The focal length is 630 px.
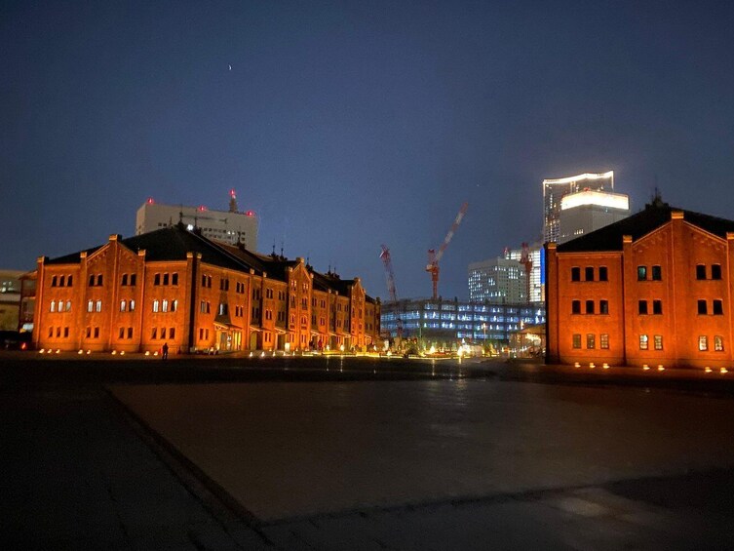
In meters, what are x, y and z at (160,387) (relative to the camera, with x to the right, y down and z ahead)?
(-7.78, 4.22, 23.69)

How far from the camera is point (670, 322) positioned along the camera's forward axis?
178ft

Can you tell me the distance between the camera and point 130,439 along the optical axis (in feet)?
40.5

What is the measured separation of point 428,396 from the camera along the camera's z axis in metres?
22.1

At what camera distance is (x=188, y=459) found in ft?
32.6

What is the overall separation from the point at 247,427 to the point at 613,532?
28.8 ft

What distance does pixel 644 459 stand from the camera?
428 inches

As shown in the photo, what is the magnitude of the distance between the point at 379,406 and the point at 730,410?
1084 cm

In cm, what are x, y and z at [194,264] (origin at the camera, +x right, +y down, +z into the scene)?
(-1853, -114, 6757)

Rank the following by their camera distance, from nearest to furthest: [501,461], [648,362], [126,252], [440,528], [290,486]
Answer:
[440,528] → [290,486] → [501,461] → [648,362] → [126,252]

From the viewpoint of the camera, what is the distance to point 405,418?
51.1 feet

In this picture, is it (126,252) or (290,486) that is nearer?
(290,486)

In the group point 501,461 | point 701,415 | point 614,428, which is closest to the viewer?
point 501,461

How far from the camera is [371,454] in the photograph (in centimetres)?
1066

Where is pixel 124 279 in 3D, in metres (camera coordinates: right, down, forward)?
(-26.98, 0.44, 69.90)

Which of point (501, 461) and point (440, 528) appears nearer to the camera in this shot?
point (440, 528)

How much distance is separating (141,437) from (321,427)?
12.2 ft

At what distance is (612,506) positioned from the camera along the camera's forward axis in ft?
25.5

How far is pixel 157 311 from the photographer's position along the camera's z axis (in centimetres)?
6805

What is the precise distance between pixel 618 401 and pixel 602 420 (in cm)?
631

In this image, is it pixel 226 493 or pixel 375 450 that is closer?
pixel 226 493

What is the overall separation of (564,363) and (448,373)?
22.4m

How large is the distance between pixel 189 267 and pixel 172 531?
63.2 m
